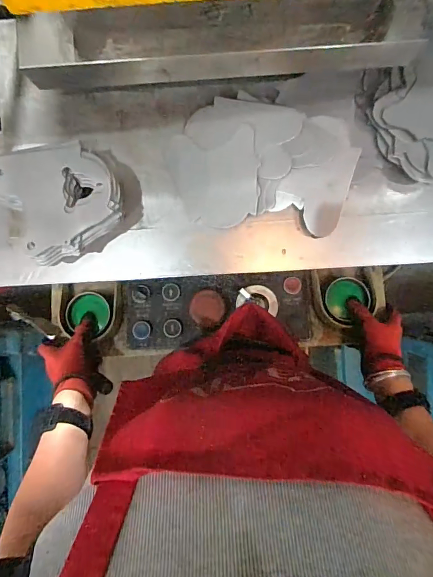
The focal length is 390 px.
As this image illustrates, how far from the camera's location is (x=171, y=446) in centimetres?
24.5

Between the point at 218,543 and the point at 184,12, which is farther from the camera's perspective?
the point at 184,12

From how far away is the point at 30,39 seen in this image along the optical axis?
41.0 cm

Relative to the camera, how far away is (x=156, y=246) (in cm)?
56.2

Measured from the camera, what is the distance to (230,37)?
41.2cm

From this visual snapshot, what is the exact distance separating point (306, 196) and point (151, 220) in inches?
8.74

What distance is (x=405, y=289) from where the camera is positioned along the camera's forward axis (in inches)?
54.89

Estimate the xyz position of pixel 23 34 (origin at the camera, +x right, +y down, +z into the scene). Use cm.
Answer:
(-20.4, -26.9, 40.9)

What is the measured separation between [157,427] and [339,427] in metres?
0.121

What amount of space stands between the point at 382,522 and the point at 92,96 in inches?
23.24

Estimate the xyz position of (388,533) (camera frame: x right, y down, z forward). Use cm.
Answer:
(9.1, 13.0, 20.6)

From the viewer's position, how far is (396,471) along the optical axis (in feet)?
0.752

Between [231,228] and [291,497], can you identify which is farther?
[231,228]

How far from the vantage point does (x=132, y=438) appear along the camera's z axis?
256 millimetres

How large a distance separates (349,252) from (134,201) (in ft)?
1.041

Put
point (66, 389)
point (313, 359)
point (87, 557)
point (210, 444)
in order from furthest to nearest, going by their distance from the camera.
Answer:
1. point (313, 359)
2. point (66, 389)
3. point (210, 444)
4. point (87, 557)

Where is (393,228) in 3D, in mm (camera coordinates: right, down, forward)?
(258, -87, 565)

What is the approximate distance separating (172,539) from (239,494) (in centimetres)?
4.3

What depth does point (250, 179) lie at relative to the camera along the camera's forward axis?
1.748ft

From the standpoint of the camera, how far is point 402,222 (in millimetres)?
564

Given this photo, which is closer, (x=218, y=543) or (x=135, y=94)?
(x=218, y=543)

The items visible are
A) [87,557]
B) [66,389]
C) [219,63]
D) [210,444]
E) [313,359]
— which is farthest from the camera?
[313,359]

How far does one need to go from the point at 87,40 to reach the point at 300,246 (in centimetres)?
35.8
